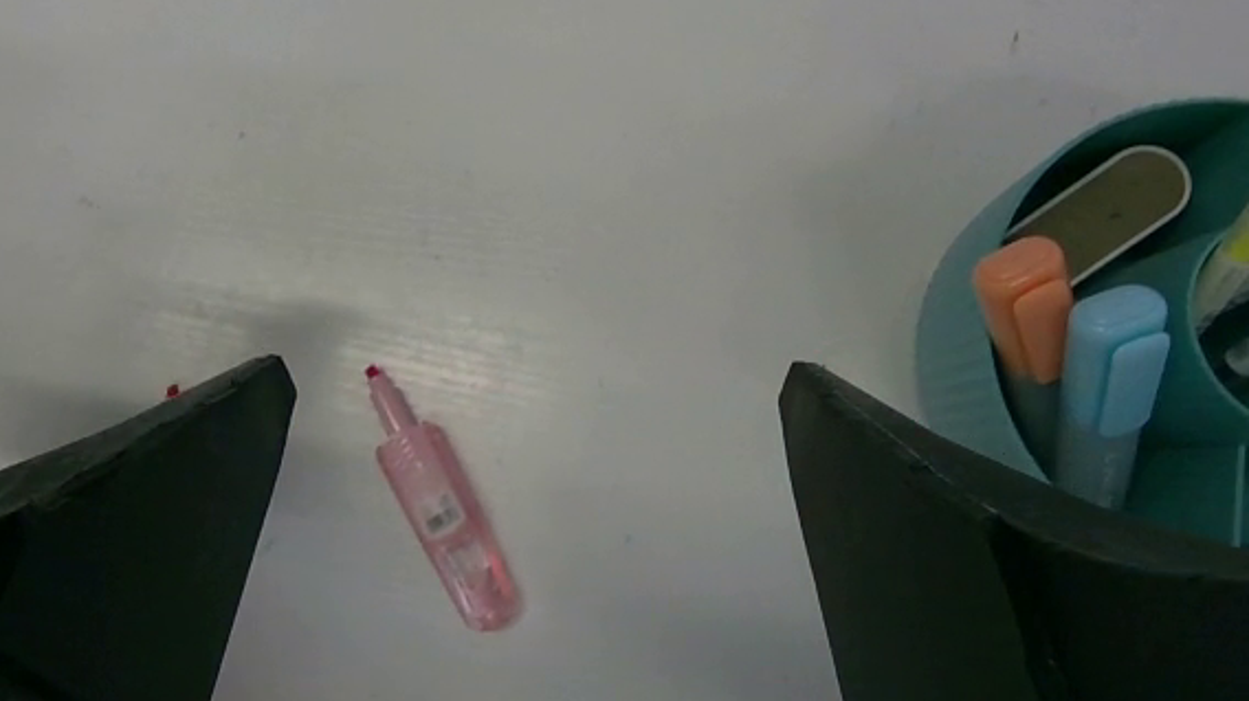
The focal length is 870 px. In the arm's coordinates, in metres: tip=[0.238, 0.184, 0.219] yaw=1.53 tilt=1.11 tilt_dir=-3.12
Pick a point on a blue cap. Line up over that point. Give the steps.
Blue cap: at (1120, 343)
Going straight down, the gripper lands at: (614, 440)
Error right in the image ≈ 0.136 m
Error up in the image ≈ 0.018 m
Image right, in the arm's axes = (cos(yaw), sin(yaw)) = (cos(1.53), sin(1.53)) = (0.041, 0.999)
Image up, in the arm's axes = (-sin(yaw), cos(yaw)) = (-0.999, 0.041)
Move = error right × image right + error up × image up = 0.136 × (0.041, 0.999) + 0.018 × (-0.999, 0.041) = (-0.012, 0.137) m
New position = tip + move = (0.238, 0.184) + (-0.012, 0.137) = (0.226, 0.321) m
Distance to move = √((-0.012)² + 0.137²) = 0.138 m
Lined up to begin with (within 0.02 m)? 0.138 ≥ 0.02, so no
